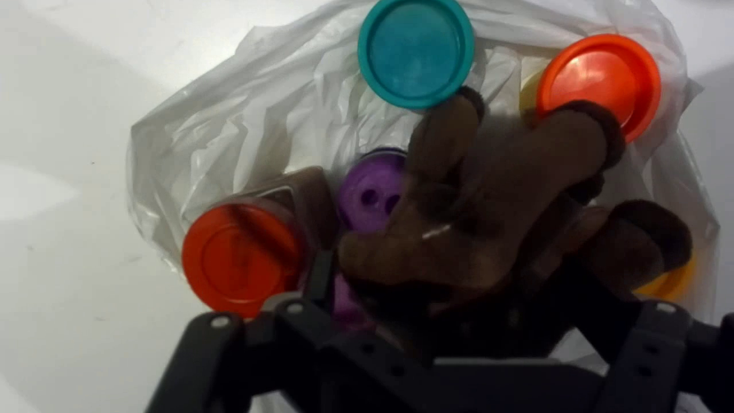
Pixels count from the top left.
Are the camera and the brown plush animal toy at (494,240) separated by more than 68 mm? Yep
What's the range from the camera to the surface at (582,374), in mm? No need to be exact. 93
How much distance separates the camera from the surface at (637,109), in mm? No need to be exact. 188
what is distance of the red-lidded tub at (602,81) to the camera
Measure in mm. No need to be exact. 188
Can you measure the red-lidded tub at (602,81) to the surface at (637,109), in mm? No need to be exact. 20
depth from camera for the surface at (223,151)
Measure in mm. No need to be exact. 210
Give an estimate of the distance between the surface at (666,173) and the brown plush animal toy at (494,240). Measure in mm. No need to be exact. 131
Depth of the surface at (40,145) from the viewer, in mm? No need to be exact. 256
